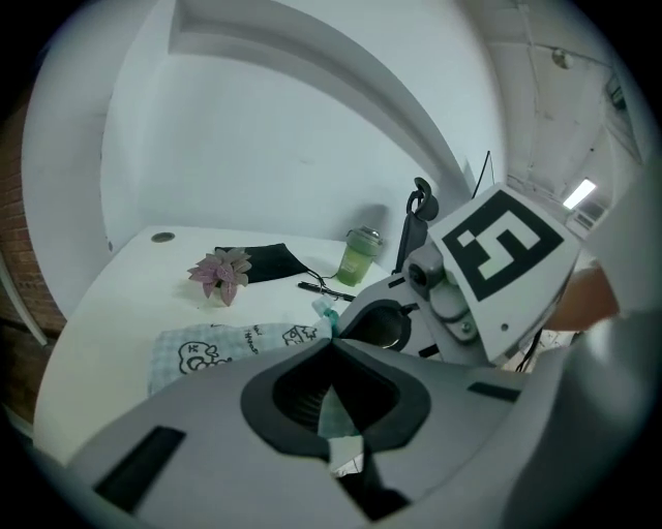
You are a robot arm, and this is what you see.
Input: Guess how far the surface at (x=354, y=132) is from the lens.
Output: About 0.540 metres.
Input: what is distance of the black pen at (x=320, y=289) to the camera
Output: About 0.339 metres.
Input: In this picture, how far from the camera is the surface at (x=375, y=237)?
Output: About 0.355 metres.
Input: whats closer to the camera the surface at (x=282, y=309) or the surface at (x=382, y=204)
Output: The surface at (x=282, y=309).
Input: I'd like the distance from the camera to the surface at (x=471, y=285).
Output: About 0.062 metres.
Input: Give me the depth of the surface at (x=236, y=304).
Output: About 0.234 metres.
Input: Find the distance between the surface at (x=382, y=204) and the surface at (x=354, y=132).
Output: About 0.408 metres.
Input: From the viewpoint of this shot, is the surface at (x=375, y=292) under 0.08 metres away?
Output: Nope.
